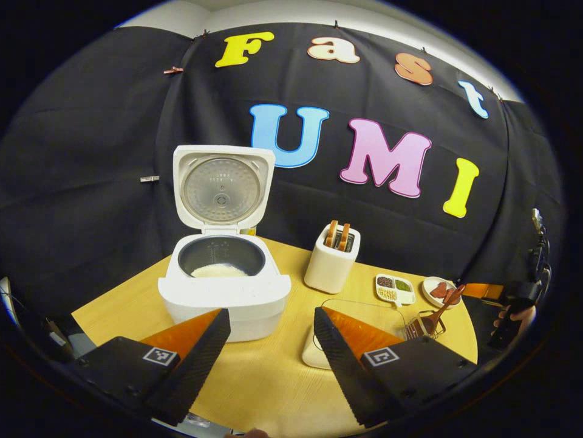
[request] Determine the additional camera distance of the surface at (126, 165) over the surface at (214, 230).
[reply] Just about 12.0 centimetres.
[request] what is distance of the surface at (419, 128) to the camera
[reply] It's about 56.3 centimetres away.
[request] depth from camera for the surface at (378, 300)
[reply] 52.4 centimetres from the camera.
